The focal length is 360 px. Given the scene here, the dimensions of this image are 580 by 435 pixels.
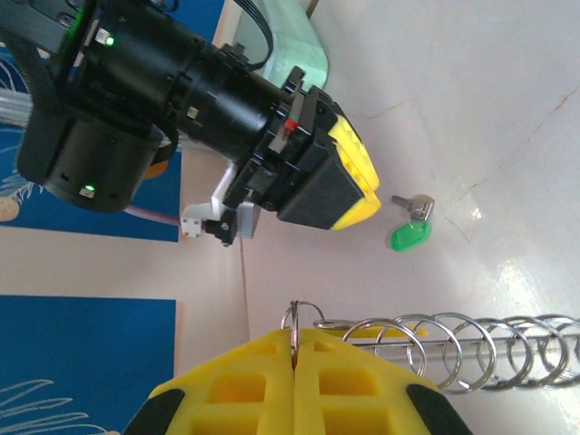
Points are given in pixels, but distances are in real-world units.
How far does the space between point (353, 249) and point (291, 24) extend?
36.2 cm

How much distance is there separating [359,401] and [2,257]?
2.379 feet

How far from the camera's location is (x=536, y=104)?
236mm

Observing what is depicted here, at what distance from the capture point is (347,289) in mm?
403

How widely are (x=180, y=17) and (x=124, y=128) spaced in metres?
0.54

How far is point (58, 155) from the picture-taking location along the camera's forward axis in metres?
0.21

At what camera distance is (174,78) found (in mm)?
195

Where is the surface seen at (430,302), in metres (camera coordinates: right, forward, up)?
(0.117, 0.295, -0.071)

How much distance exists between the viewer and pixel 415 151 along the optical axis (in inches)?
13.10

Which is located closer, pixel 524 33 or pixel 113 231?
pixel 524 33

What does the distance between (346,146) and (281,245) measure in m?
0.35

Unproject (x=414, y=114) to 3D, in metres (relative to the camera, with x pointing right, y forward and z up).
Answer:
(0.119, 0.340, 0.098)

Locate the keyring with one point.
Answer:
[411, 236]

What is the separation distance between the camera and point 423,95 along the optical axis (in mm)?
332

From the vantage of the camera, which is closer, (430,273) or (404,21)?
(430,273)

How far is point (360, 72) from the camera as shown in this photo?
434mm

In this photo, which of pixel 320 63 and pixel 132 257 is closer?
pixel 320 63

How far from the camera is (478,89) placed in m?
0.28
